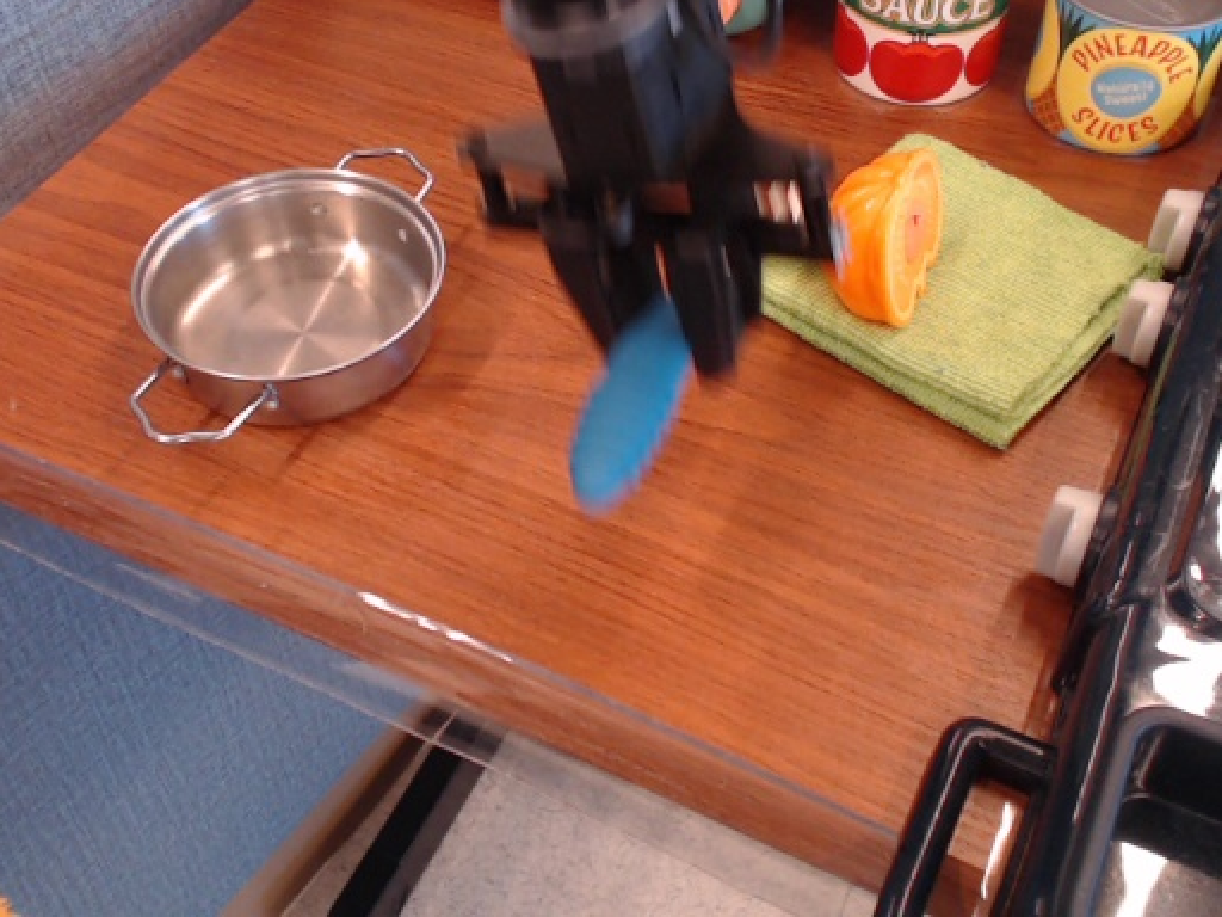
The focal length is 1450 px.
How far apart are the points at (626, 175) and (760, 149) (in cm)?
3.2
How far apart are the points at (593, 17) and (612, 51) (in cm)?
0.9
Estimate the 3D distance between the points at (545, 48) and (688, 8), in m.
0.042
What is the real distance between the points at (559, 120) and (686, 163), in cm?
3.2
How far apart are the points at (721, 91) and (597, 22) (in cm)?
5.6
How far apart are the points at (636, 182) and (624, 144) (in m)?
0.012
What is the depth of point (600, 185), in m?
0.350
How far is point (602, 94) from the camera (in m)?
0.330
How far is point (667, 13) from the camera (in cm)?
31.5
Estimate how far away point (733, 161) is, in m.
0.345
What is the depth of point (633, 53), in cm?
31.4
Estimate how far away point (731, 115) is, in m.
0.357
